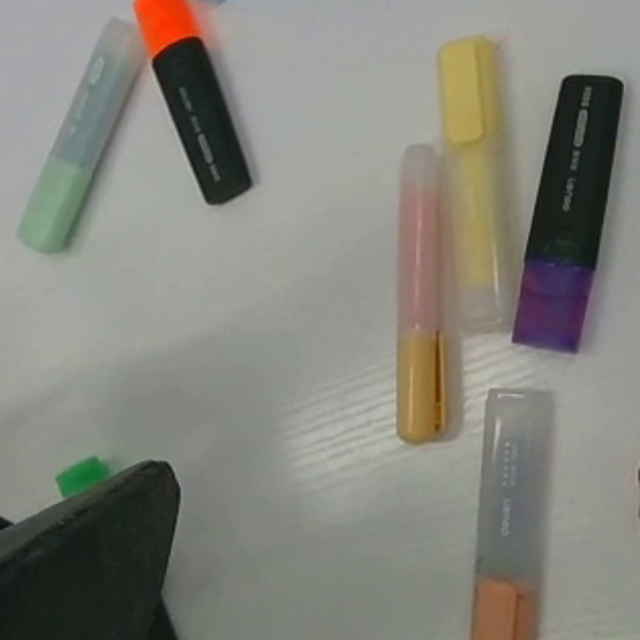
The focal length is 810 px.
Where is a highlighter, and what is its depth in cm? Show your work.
Pixel: (181, 64)
Edges: (166, 101), (218, 82)
Size in pixels = √((218 - 166)² + (101 - 82)²) = 55 px
Physical size ≈ 2.5 cm
Depth = focal length · physical size / size in pixels = 810 · 2.5 / 55 = 36.8 cm
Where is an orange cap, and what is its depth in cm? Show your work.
Pixel: (165, 13)
Edges: (140, 26), (188, 5)
Size in pixels = √((188 - 140)² + (26 - 5)²) = 52 px
Physical size ≈ 2.5 cm
Depth = focal length · physical size / size in pixels = 810 · 2.5 / 52 = 38.9 cm
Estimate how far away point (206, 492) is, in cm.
36.7
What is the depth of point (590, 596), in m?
0.31
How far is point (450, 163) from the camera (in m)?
0.32
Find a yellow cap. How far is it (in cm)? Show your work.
Pixel: (466, 61)
Edges: (465, 39), (473, 141)
Size in pixels = √((473 - 465)² + (141 - 39)²) = 102 px
Physical size ≈ 4.1 cm
Depth = focal length · physical size / size in pixels = 810 · 4.1 / 102 = 32.6 cm
